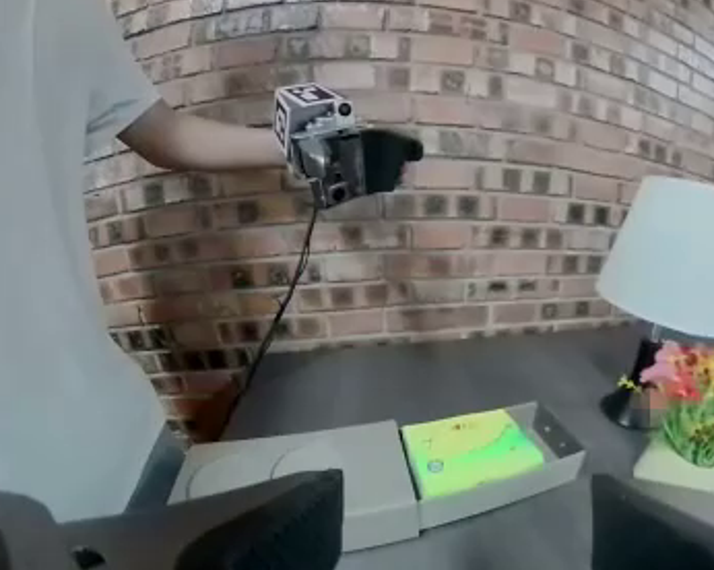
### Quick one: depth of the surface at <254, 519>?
about 58 mm

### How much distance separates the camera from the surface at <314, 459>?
about 308 mm

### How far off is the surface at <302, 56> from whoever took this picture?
about 552 mm

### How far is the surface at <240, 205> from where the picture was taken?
about 638 mm

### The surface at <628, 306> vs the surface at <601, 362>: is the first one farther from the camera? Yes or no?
no

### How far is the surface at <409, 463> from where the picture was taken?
about 290 mm

